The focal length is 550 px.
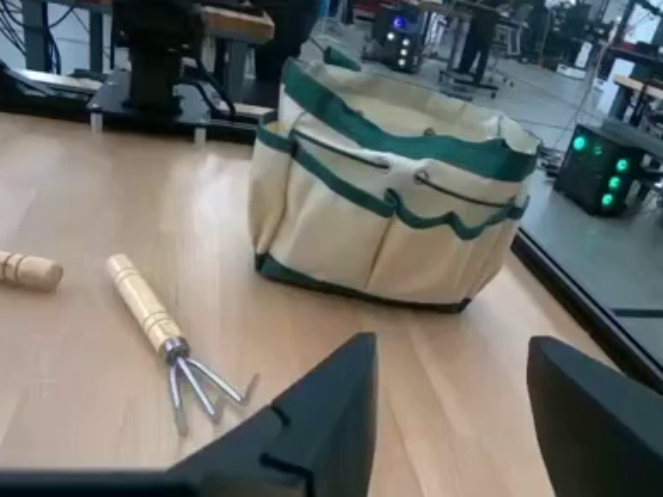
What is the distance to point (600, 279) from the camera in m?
2.486

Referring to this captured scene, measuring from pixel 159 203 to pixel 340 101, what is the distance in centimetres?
22.7

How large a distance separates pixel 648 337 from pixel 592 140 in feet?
5.171

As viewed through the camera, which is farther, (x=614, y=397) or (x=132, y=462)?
(x=132, y=462)

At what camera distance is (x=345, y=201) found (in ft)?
1.227

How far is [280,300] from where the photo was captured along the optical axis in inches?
16.13

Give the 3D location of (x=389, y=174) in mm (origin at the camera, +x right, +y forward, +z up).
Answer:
(38, 354, 48)

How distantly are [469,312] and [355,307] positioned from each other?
97 millimetres

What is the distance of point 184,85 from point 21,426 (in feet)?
1.879

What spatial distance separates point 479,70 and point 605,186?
62.84 inches

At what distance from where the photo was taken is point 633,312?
226.6cm

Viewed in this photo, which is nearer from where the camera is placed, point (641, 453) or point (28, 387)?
point (641, 453)

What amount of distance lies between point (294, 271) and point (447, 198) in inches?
5.33

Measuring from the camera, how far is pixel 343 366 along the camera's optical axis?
8.8 cm

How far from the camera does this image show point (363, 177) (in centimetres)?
36.3

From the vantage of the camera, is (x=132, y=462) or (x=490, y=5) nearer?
(x=132, y=462)

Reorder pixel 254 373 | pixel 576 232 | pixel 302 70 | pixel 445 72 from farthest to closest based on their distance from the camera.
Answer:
pixel 445 72 > pixel 576 232 > pixel 302 70 > pixel 254 373

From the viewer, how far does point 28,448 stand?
0.267m

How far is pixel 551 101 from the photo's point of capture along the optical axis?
3.944 m

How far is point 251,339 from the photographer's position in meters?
0.365

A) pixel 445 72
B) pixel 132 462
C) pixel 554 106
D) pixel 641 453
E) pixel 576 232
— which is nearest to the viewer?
pixel 641 453

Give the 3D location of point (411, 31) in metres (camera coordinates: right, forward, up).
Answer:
(0.634, 4.276, 1.690)

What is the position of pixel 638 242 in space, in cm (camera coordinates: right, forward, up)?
(179.6, 300.6, 3.8)
